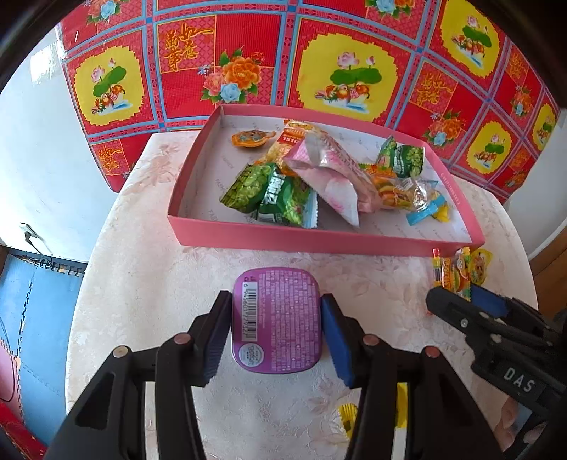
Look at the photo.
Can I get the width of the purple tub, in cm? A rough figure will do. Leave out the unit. 5
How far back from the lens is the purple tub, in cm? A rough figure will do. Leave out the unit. 10
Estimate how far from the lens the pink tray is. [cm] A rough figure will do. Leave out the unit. 13
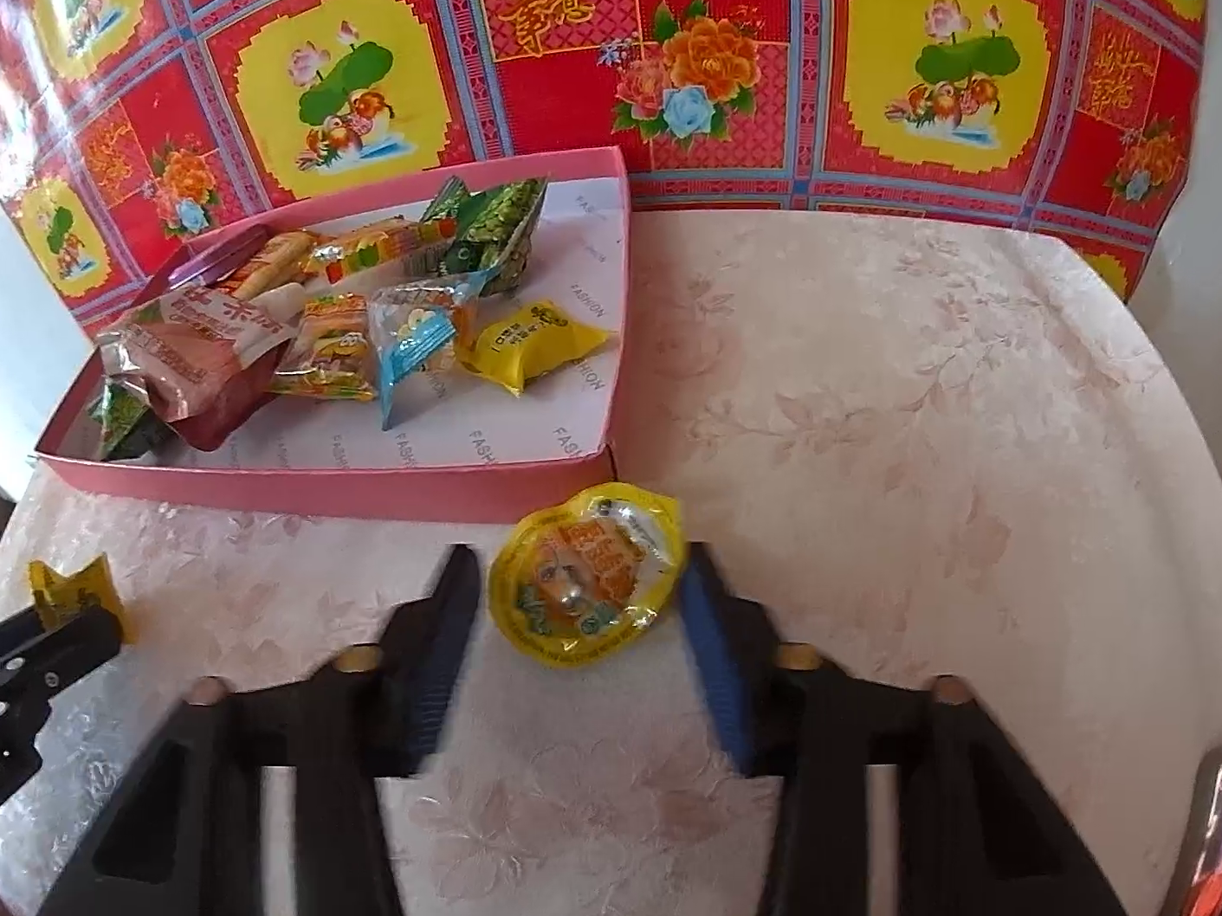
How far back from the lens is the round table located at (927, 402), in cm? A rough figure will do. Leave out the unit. 15
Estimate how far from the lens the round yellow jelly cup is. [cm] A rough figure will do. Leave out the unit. 11
